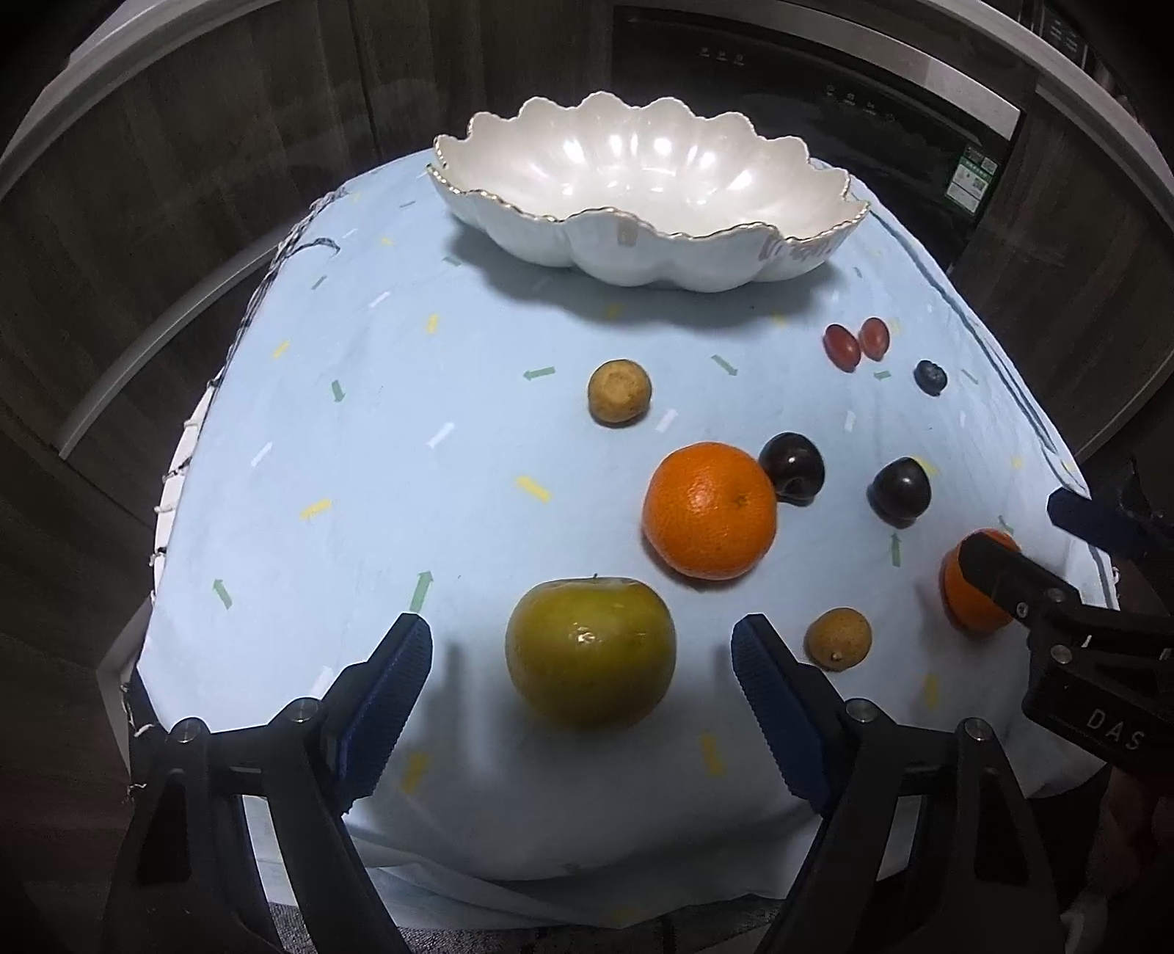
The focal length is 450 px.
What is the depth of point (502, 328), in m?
0.219
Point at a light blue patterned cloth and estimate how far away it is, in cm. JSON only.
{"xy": [385, 459], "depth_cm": 18.1}
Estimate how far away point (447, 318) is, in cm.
22.2
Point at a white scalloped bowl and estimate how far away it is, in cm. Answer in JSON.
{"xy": [617, 190], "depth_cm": 29.2}
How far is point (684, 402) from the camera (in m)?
0.197
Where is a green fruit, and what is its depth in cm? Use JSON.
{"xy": [588, 647], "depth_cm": 10.3}
